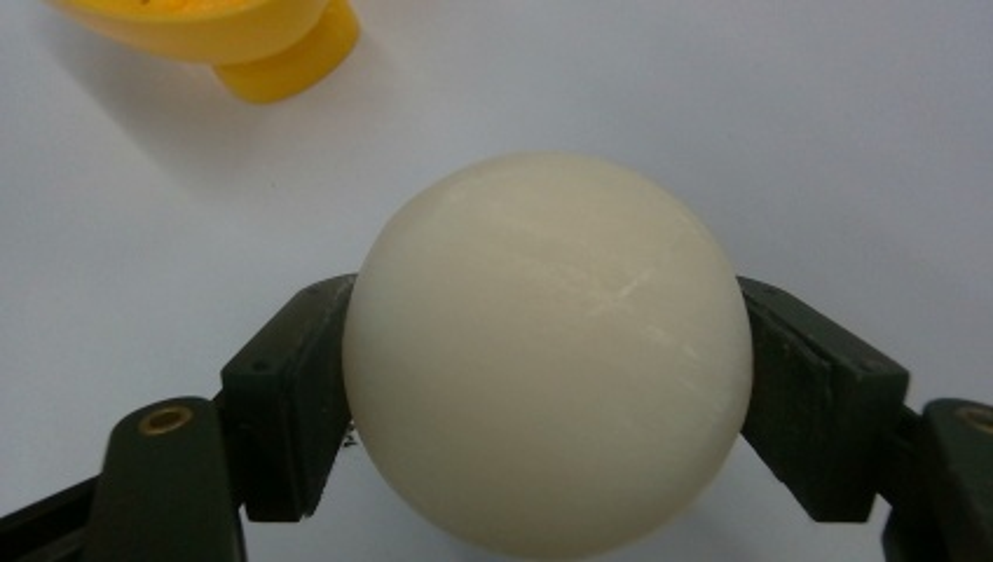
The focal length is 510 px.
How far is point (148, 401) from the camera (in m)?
0.15
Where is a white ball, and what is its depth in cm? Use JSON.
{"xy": [549, 340], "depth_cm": 7.4}
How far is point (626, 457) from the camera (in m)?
0.07
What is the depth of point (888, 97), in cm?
15.7
